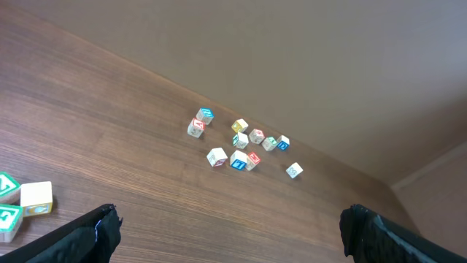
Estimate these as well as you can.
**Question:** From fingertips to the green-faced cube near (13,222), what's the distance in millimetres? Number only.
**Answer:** 301

